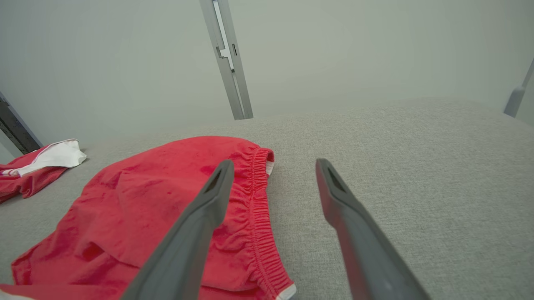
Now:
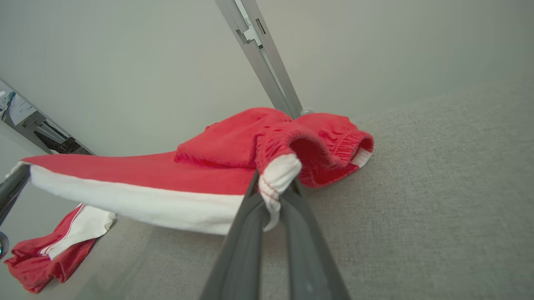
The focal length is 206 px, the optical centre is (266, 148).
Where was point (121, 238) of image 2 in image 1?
[98, 165]
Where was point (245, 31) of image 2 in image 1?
[222, 50]
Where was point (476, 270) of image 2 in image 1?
[323, 150]
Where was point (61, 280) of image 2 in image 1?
[26, 195]
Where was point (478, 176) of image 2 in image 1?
[333, 127]
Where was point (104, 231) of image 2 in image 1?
[76, 164]
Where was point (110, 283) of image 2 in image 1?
hidden
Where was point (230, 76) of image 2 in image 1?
[202, 79]
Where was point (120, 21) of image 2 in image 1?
[119, 12]
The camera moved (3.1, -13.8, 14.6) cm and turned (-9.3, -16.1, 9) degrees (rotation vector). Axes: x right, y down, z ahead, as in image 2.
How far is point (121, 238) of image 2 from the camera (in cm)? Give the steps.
Match in image 1: (98, 165)
Lens distortion: small
With the camera's turn undone = (98, 165) rotated by (9.3, 16.1, -9) degrees = (180, 149)
Parallax in y = 149 - 238 = -89 px
Pixels from centre = 149 - 148 = 1 px
Depth = (focal length · move down - pixels from centre · move ahead) / parallax = (206 · (-13.8) - 1 · 14.6) / (-89) = (-2842.8 - 14.6) / (-89) = -2857.4 / (-89) = 32.1 cm
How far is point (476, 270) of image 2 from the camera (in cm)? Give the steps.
Match in image 1: (323, 150)
Lens distortion: too large to triangulate
Depth by eye ≈ 11.9 cm
